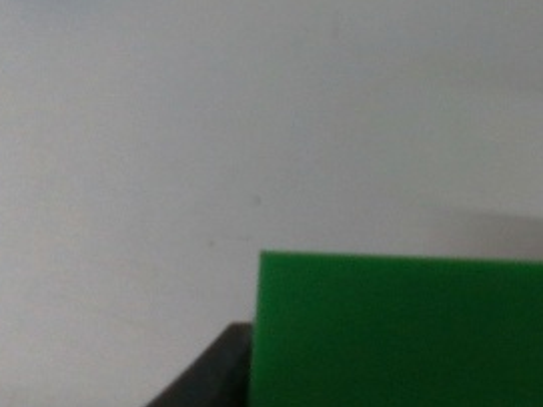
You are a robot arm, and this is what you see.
So how far away from us is the point at (105, 313) in this picture?
a. 291 millimetres
b. 167 millimetres
a. 291 millimetres
So how far away from us is the point at (213, 147) in this picture?
a. 301 millimetres
b. 626 millimetres
a. 301 millimetres
So how far away from us is the point at (253, 277) in this picture?
a. 289 millimetres
b. 194 millimetres
a. 289 millimetres
So how far away from us is the point at (185, 33) in this picture?
a. 654 millimetres
b. 311 millimetres
b. 311 millimetres
So how far away from us is the point at (135, 369) in this picture?
a. 286 millimetres
b. 422 millimetres
c. 194 millimetres
d. 622 millimetres
a. 286 millimetres
So how far away from us is the point at (235, 371) in this picture?
a. 50 millimetres
b. 104 millimetres
c. 24 millimetres
b. 104 millimetres
